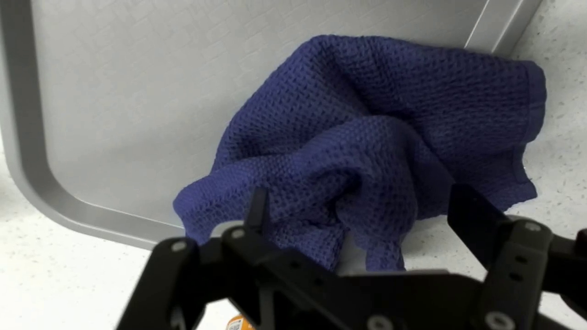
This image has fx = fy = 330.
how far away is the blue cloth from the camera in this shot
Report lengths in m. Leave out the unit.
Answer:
0.184
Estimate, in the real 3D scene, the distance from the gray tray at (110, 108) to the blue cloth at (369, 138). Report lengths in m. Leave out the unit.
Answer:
0.185
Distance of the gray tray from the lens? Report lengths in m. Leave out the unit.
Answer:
0.240
